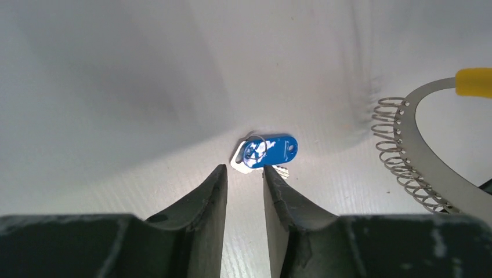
### In pixel coordinates with the origin at the top-left and y increasing downward, which has the larger y value: the silver coil or the blue tag at 279,153?
(a) the blue tag
(b) the silver coil
b

### Taking image rows numbered from the bottom, is the row of the silver coil minus the row of the blue tag at 279,153 negative or positive?
(a) positive
(b) negative
b

### If the blue tag at 279,153 slides right in the image, does the sideways gap between it and the silver coil get smaller?
(a) no
(b) yes
b

### If a push sent the blue tag at 279,153 sliding away from the silver coil, which direction would it head from the camera's viewpoint, right or left?
(a) right
(b) left
b

